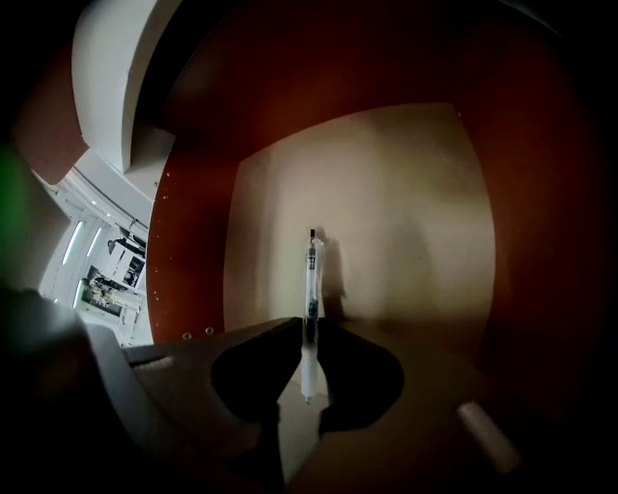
what depth is the drawer at pixel (406, 175) at
Answer in mm. Return JSON.
=> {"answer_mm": 93}
Let me know the depth of the spot at (359, 211). Answer in mm. Return JSON.
=> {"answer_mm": 109}
Which one is closer up, the pen at pixel (311, 279) or the spot at (252, 188)? Return JSON.
=> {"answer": "pen at pixel (311, 279)"}
